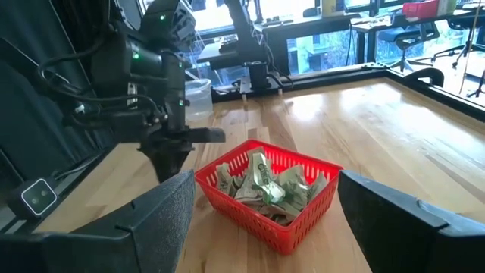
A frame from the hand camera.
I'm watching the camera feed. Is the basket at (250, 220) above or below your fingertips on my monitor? In the picture, the basket at (250, 220) is below the fingertips.
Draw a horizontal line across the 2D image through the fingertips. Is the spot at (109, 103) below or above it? In the 2D image, the spot at (109, 103) is above the fingertips.
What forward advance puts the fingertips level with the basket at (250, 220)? I'd say 11.9 centimeters.
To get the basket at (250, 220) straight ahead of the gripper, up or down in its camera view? Down, in the camera frame.
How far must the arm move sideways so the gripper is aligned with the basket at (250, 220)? Should be 0.7 centimeters to the left.
